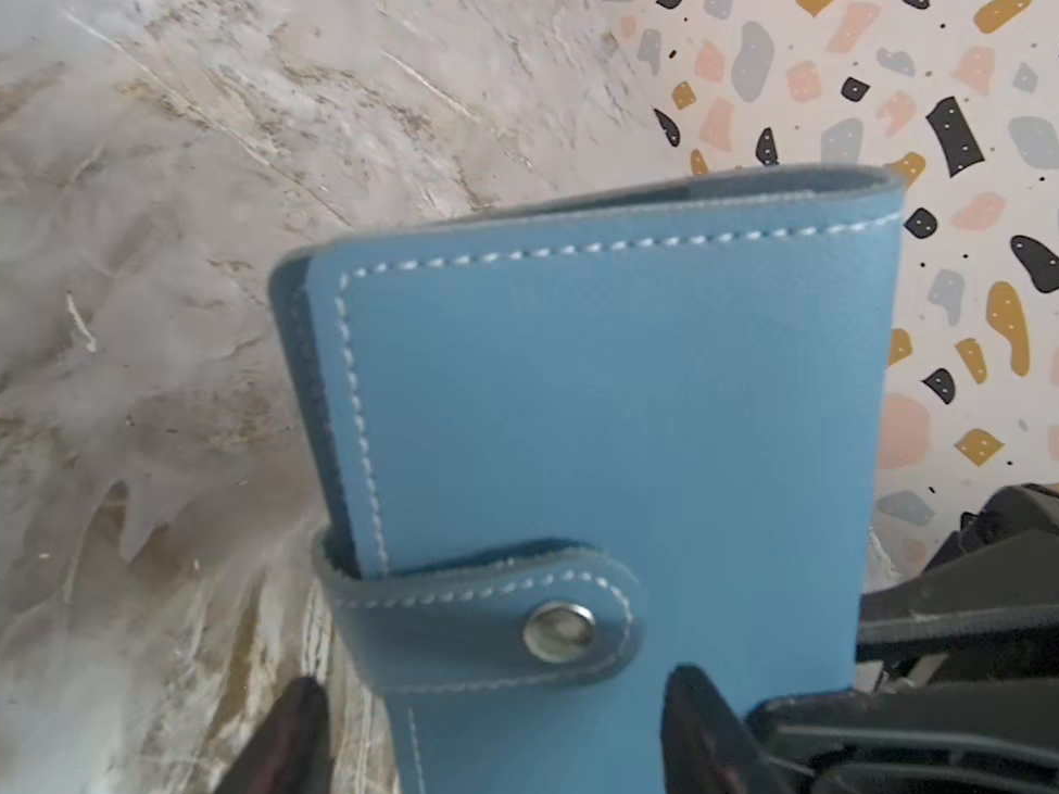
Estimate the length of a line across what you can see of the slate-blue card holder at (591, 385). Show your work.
Actual size ≈ 7.8 cm
Opposite edges: (314, 560), (872, 470)
Size in the image = sqrt((872 - 314)^2 + (560 - 470)^2) = 565 px
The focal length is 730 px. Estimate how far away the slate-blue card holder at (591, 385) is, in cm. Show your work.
Depth = focal length * actual size / size in the image = 730 * 7.8 / 565 = 10.1 cm
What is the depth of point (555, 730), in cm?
11.4
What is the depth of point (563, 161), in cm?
46.9
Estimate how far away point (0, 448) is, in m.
0.196
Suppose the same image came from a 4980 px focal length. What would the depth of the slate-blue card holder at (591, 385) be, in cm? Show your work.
Depth = focal length * actual size / size in the image = 4980 * 7.8 / 565 = 68.8 cm
